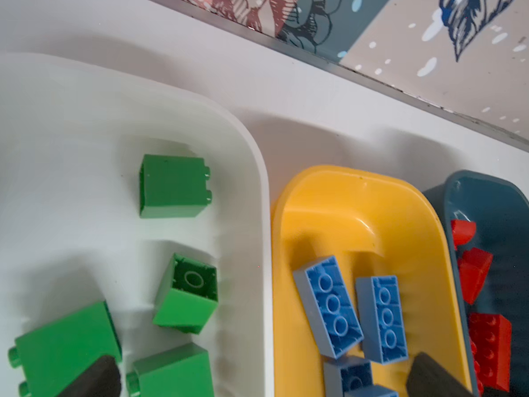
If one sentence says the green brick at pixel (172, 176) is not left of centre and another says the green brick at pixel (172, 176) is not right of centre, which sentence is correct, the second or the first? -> the second
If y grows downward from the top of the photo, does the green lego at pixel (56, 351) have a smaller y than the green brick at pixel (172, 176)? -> no
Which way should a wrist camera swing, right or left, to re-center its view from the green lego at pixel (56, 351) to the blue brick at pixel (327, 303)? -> right
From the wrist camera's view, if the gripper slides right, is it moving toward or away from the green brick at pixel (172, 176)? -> away from
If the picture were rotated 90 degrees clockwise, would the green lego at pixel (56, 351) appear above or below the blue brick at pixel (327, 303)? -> above
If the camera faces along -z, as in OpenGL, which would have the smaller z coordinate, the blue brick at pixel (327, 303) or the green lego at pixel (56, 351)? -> the blue brick
